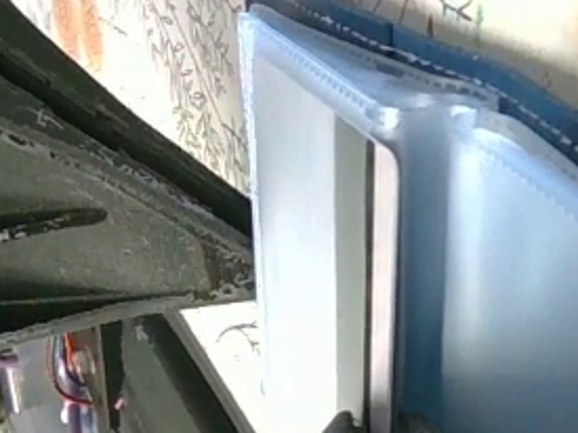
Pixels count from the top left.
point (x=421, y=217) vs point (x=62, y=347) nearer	Point (x=421, y=217)
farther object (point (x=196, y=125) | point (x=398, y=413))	Point (x=196, y=125)
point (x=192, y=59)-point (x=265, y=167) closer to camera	Point (x=265, y=167)
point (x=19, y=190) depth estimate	18.0 cm
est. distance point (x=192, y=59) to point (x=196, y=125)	1.7 cm
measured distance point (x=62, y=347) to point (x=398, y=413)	35.4 cm
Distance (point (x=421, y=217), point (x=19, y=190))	8.6 cm
